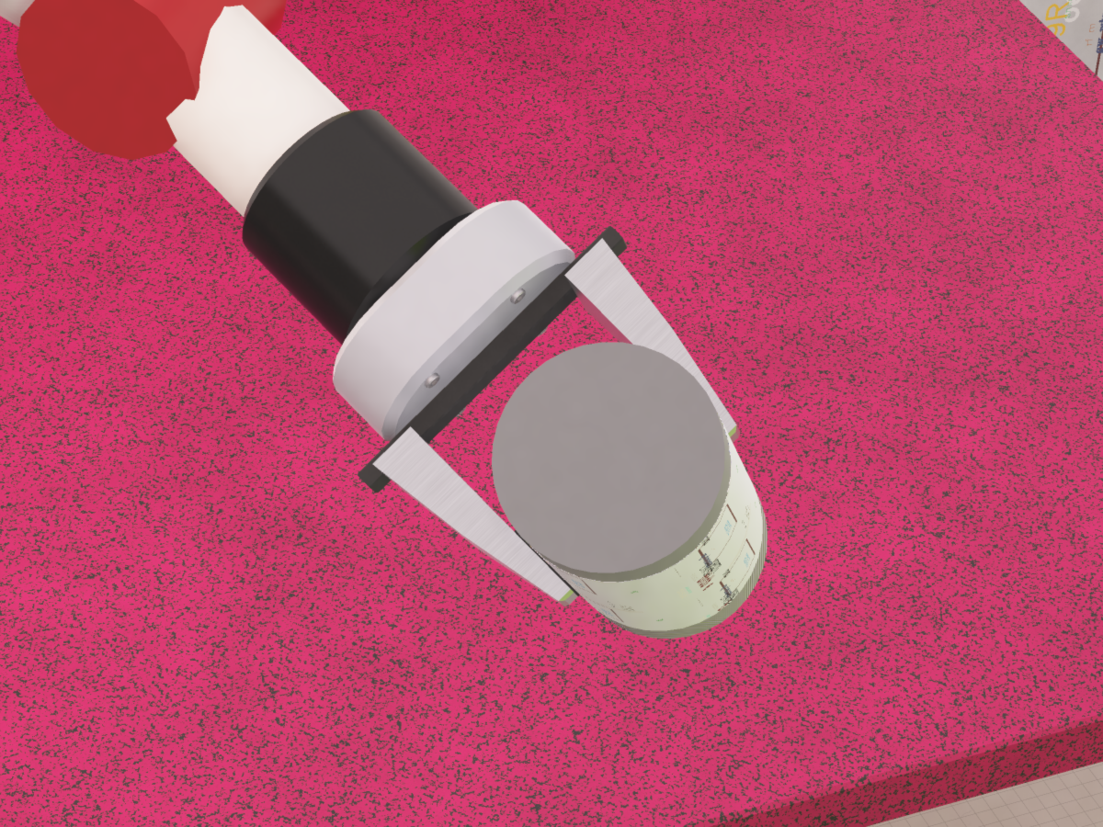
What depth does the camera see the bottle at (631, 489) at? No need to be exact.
28 inches from the camera.

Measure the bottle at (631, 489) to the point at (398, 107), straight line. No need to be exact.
~35 inches

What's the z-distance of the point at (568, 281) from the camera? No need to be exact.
Its depth is about 32 inches.

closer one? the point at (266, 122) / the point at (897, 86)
The point at (266, 122) is nearer.

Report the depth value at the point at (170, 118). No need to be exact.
Somewhere near 33 inches.

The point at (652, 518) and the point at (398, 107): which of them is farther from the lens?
That's the point at (398, 107).

